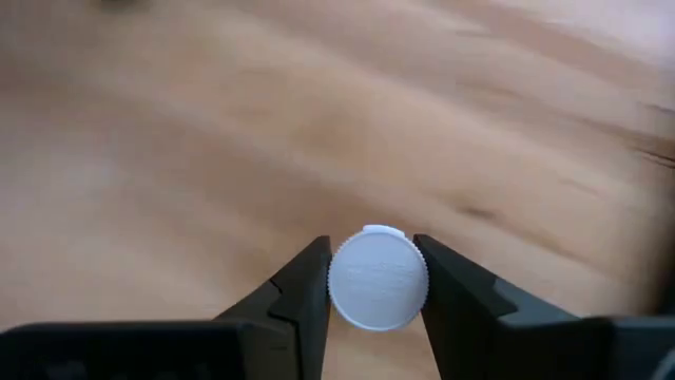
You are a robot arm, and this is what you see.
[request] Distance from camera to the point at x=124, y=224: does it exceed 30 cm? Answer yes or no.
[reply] no
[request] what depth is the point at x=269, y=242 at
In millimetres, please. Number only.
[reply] 158
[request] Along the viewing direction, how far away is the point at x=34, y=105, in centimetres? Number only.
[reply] 16
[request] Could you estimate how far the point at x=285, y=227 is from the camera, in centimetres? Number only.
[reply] 16
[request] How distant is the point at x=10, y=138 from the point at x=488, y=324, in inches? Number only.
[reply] 8
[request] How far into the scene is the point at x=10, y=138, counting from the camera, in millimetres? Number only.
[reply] 158
